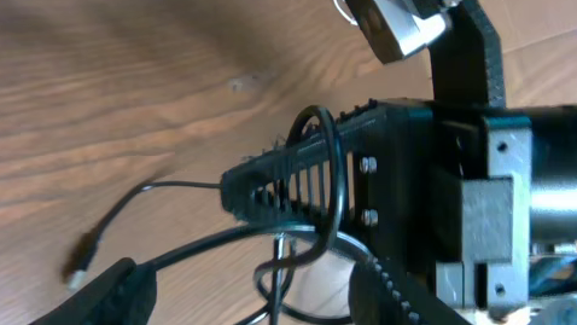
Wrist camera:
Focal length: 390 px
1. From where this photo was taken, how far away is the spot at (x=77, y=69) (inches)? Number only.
11.7
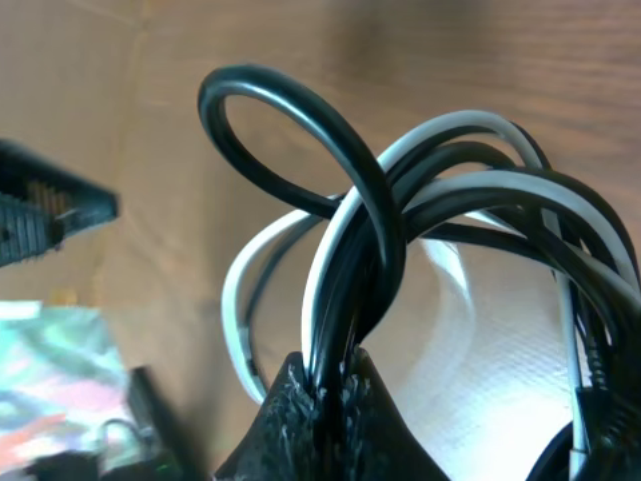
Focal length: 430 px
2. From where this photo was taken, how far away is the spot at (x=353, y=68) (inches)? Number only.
14.1
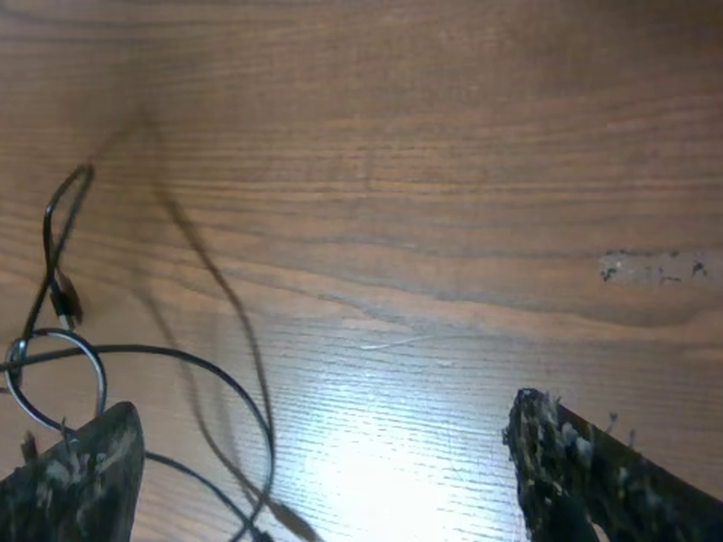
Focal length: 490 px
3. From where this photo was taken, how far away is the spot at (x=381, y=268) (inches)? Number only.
11.9
